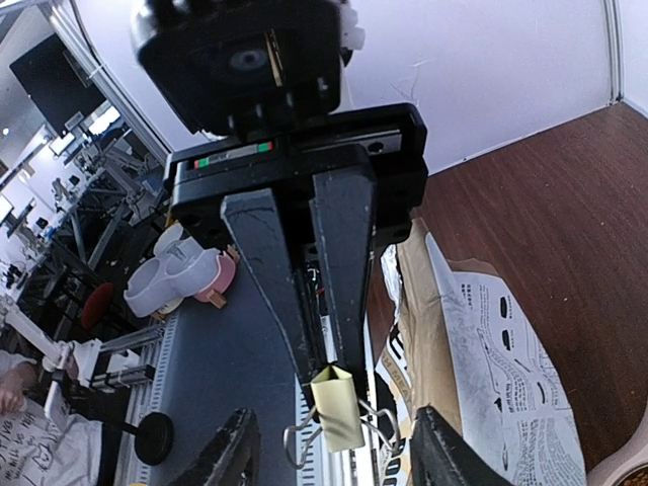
Query: Depth comparison between pixel (230,214) and pixel (447,441): which is farther?
Result: pixel (230,214)
Query: Using depth, how far is pixel (492,396) from pixel (47,308)?
Result: approx. 3076 mm
Query: hey which is further back, pixel (456,404) or pixel (378,42)
Result: pixel (378,42)
Query: Find the distance between pixel (456,404) and pixel (543,252).
Result: approx. 397 mm
Query: Let me know the depth of pixel (47,308).
Result: approx. 2080 mm
Query: Order pixel (543,252) and pixel (492,396) by distance to the camera: which is closest?
Result: pixel (492,396)
